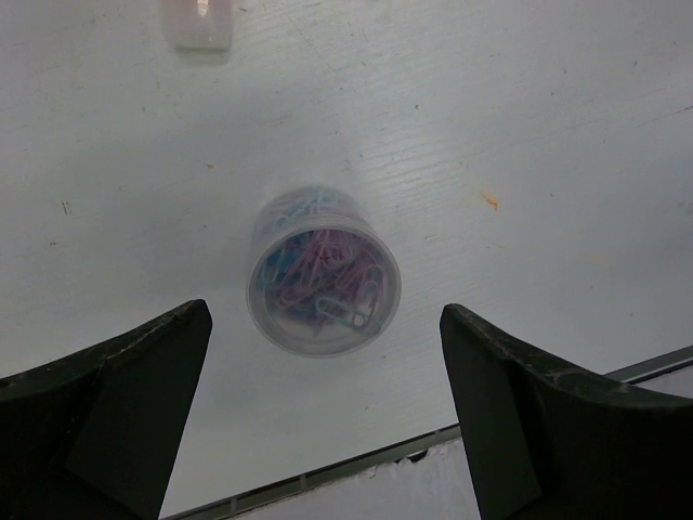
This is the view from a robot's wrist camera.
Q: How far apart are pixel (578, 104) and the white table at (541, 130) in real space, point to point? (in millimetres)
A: 20 millimetres.
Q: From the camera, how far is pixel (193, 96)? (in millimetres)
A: 177 millimetres.
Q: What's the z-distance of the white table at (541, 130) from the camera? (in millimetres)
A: 202 millimetres.
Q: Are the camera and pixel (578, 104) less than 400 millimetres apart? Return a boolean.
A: True
